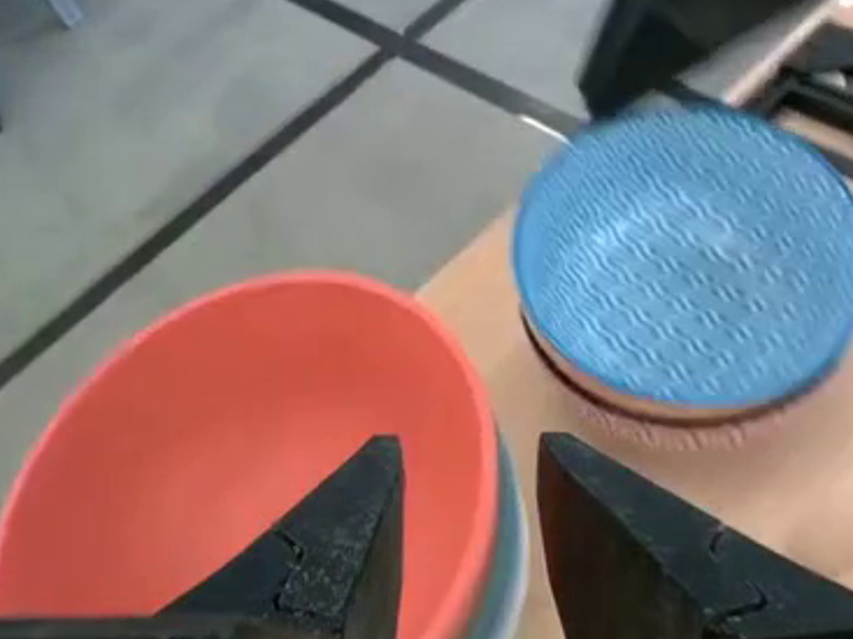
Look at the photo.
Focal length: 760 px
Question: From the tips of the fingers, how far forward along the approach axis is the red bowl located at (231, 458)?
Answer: 14.4 cm

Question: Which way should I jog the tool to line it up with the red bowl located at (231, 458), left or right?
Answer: left

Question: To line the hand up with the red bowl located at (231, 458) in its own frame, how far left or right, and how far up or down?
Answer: 7.1 cm to the left, then 7.9 cm down

